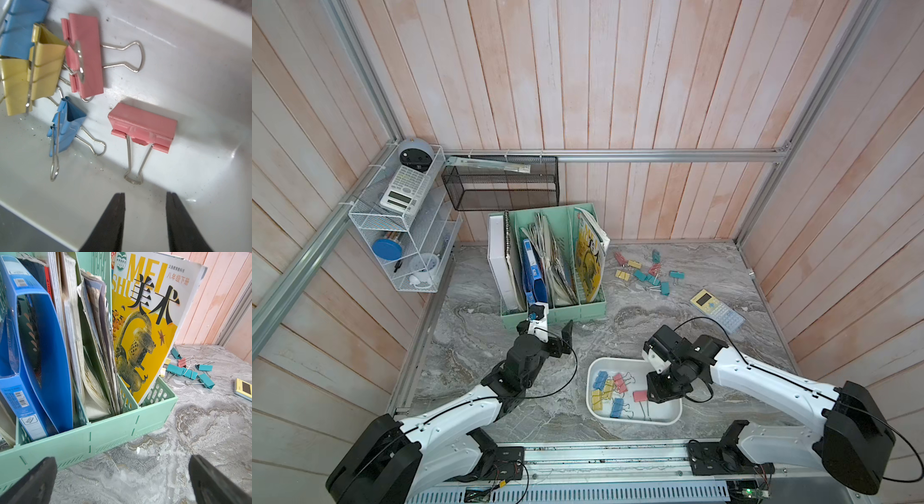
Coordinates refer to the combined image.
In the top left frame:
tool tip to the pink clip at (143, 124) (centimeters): 5
